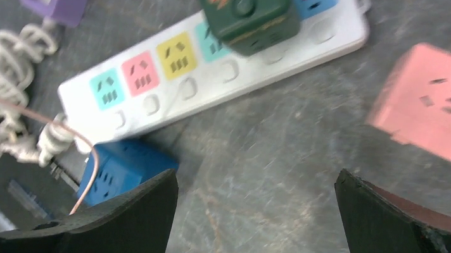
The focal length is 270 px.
1. Advance the TCP 0.022 m along its approach direction: would it remain short of the pink cube?
1) No
2) Yes
2
2. For alignment with the pink cube, what lateral step should the arm take?
1) 0.12 m to the left
2) 0.12 m to the right
2
